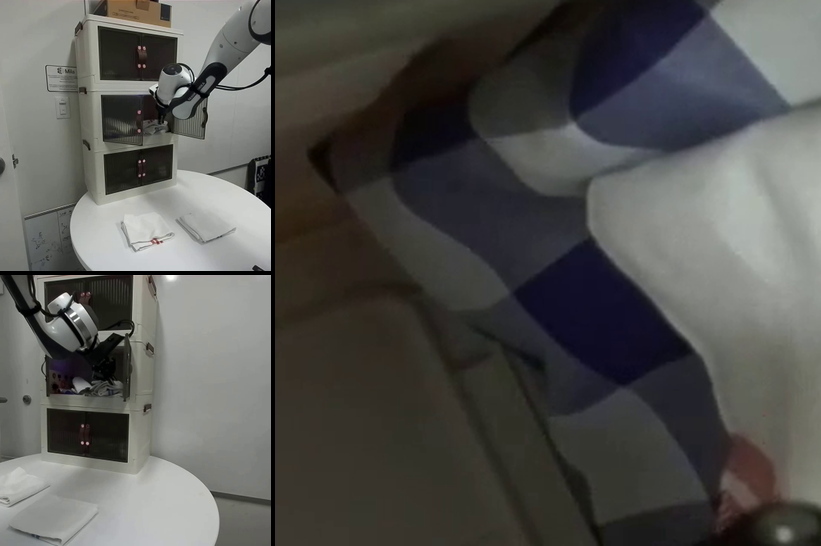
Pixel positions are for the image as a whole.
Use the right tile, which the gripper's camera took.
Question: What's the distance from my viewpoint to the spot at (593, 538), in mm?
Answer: About 427 mm.

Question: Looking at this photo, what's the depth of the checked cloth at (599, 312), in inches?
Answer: The checked cloth at (599, 312) sits about 12.5 in away.

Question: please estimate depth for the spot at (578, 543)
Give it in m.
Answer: About 0.426 m from the camera.

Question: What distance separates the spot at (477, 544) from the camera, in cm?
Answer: Around 41.7 cm.

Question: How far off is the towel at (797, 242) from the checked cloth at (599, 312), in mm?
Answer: Approximately 133 mm.

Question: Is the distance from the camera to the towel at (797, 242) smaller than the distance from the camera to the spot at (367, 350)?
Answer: Yes.

